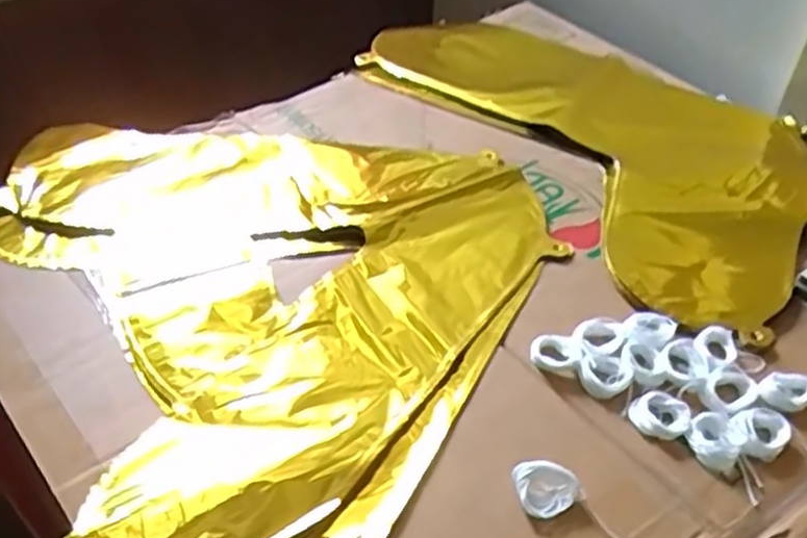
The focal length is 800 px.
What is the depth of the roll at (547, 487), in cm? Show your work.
Opposite edges: (515, 489), (581, 490)
Physical size ~ 3.3 cm
Size in the image = sqrt((581 - 515)**2 + (490 - 489)**2) = 66 px
Distance from the camera = focal length * physical size / size in the image = 800 * 3.3 / 66 = 40.0 cm
